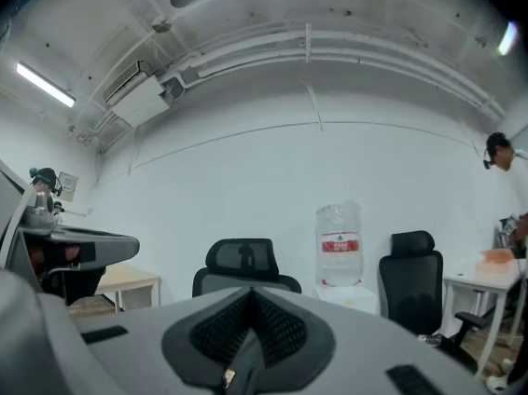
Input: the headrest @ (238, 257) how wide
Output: Approximately 6.6 in.
